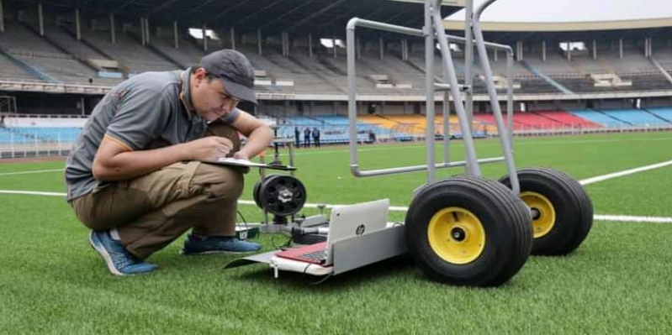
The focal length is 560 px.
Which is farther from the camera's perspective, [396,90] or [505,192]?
[396,90]

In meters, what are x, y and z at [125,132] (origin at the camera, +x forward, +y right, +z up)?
(2.54, -0.96, 0.16)

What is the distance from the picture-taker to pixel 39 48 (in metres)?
34.0

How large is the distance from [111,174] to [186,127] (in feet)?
1.59

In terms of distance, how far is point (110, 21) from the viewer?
39536 millimetres

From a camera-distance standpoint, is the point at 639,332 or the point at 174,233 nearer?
the point at 639,332

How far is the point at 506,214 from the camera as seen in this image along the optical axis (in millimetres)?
2183

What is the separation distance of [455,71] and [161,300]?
166cm

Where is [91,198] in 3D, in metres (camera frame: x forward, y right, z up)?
(2.73, -1.20, -0.15)

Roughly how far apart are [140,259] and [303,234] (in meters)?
0.97

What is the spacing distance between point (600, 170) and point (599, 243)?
21.0 ft

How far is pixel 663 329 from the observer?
1.78 meters

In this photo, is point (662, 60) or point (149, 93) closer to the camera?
point (149, 93)

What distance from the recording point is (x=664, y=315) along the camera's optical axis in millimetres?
1914

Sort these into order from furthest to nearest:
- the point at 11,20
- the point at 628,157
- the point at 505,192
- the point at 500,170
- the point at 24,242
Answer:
the point at 11,20 > the point at 628,157 > the point at 500,170 > the point at 24,242 > the point at 505,192

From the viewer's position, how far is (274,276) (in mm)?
2596

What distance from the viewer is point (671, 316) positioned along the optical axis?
1.89 metres

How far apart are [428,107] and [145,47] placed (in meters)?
41.3

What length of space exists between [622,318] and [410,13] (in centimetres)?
4167

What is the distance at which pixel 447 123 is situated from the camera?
3.10 m

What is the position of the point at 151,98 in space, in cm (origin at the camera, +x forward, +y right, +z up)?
(263, -87, 32)

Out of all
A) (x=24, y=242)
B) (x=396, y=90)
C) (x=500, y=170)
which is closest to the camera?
(x=24, y=242)

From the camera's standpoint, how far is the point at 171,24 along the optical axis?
42.9 metres
